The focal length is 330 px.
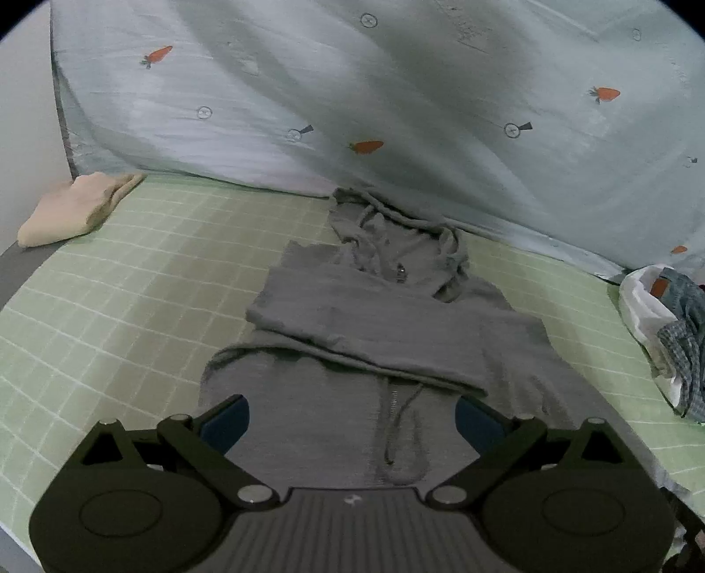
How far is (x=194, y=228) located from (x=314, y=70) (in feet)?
1.07

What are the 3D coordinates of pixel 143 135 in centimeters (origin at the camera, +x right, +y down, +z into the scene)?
(-41.4, -36.4, 47.9)

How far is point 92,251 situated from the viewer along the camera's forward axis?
1.262ft

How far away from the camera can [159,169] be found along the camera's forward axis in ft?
1.81

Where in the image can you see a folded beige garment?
(75, 212)

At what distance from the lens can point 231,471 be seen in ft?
0.22

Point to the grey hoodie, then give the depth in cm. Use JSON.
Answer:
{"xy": [375, 318], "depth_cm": 35.9}

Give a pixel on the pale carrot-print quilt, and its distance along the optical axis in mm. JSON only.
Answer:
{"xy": [397, 88], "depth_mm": 428}

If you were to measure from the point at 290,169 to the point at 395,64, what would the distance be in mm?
272

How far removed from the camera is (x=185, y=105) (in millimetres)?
463

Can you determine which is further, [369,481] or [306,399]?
[306,399]

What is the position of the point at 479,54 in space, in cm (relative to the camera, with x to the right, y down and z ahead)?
(19.5, -40.5, 35.2)

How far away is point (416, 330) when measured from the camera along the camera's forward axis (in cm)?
35.6

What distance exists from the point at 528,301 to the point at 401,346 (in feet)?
0.88

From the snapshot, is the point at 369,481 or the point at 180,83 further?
the point at 180,83

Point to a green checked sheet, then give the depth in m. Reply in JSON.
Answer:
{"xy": [110, 309], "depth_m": 0.321}

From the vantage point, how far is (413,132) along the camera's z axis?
48.1 cm

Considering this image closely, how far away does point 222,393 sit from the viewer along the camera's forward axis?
10.92 inches

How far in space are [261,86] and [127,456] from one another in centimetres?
59.3

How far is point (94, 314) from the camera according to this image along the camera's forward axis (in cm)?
31.1

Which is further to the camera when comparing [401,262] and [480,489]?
[401,262]
